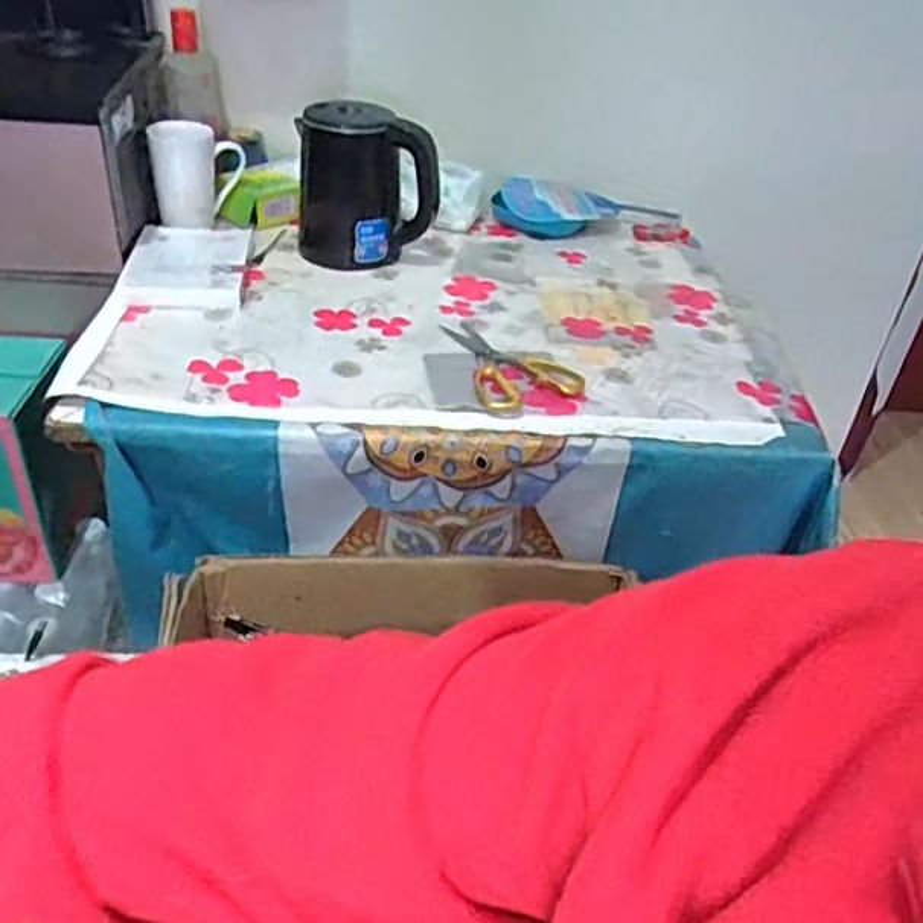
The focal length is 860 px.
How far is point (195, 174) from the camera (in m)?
1.034
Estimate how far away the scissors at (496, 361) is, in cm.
88.5
